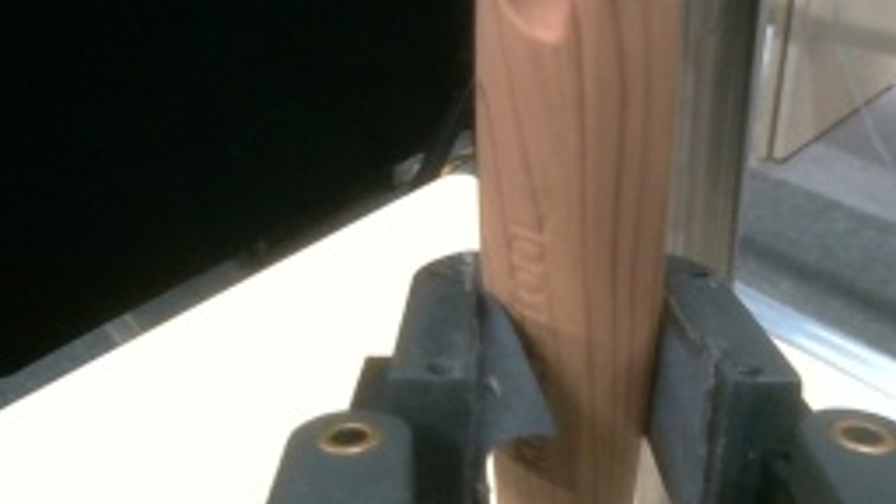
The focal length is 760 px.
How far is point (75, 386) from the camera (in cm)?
56.2
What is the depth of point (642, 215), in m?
0.09
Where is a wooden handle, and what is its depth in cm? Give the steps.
Location: (579, 281)
Endpoints: (484, 224), (663, 224)
Span in the image = 663 - 484 = 179 px
Actual span ~ 2.0 cm
Distance = focal length * actual span / span in the image = 760 * 2.0 / 179 = 8.5 cm
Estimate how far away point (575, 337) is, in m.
0.09
